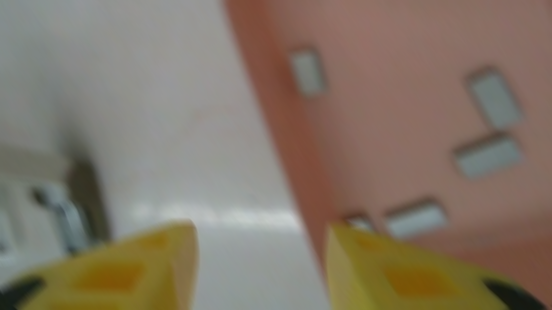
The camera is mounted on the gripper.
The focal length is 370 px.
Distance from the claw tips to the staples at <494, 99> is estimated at 13 centimetres.
